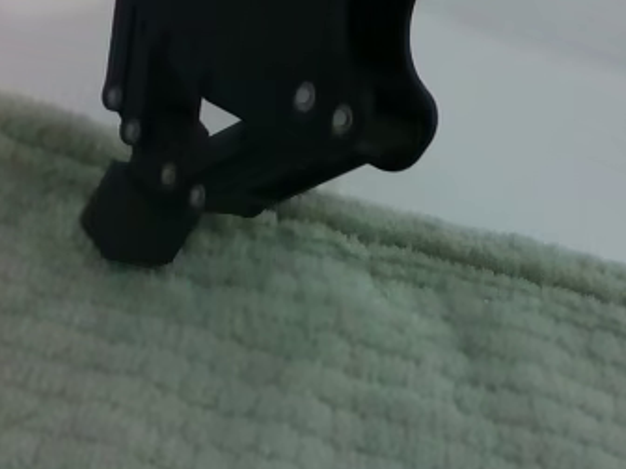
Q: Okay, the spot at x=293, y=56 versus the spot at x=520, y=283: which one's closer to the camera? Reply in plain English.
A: Weighing the spot at x=293, y=56 against the spot at x=520, y=283 for camera distance, the nearer is the spot at x=293, y=56.
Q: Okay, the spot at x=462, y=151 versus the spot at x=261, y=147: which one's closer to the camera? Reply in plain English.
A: Weighing the spot at x=462, y=151 against the spot at x=261, y=147 for camera distance, the nearer is the spot at x=261, y=147.
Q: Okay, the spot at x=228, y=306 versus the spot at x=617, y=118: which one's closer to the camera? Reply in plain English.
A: Weighing the spot at x=228, y=306 against the spot at x=617, y=118 for camera distance, the nearer is the spot at x=228, y=306.
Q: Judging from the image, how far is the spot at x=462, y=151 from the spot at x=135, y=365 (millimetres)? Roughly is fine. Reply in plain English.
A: The real-world distance between the spot at x=462, y=151 and the spot at x=135, y=365 is approximately 131 millimetres.
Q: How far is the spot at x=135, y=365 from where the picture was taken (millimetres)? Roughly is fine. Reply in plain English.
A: The distance between the lens and the spot at x=135, y=365 is 241 millimetres.
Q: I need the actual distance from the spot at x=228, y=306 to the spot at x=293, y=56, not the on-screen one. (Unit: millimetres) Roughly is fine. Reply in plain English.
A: The spot at x=228, y=306 and the spot at x=293, y=56 sit about 63 millimetres from each other.
